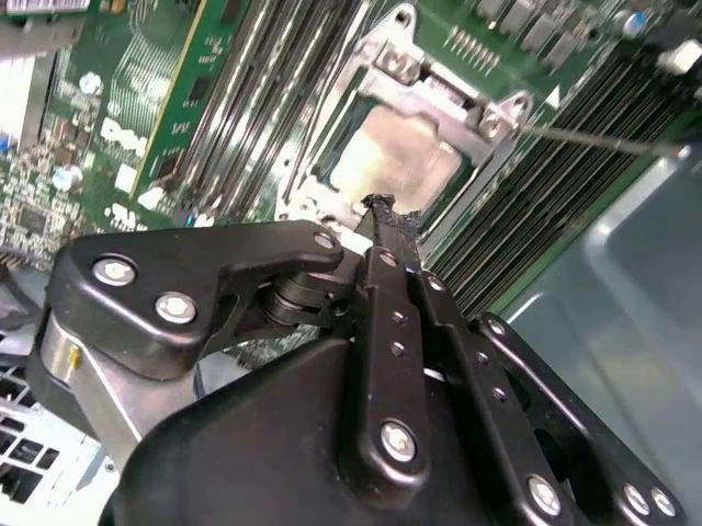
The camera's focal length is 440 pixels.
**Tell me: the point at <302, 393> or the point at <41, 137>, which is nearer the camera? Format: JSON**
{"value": "point at <302, 393>"}

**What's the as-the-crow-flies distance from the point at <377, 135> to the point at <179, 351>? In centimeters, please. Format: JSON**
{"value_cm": 12.7}

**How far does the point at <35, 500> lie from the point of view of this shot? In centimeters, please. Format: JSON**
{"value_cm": 20.3}

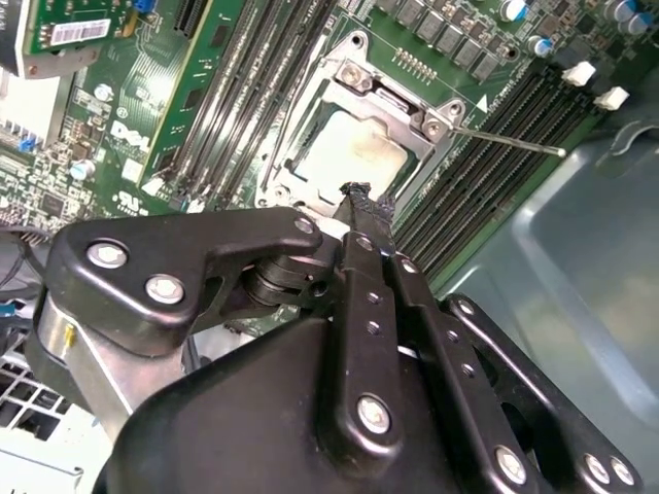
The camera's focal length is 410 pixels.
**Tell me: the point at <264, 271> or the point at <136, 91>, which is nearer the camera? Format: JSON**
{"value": "point at <264, 271>"}

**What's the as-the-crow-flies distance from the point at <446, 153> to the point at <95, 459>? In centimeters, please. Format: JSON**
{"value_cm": 24.7}

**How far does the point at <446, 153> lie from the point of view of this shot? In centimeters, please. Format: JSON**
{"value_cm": 20.5}

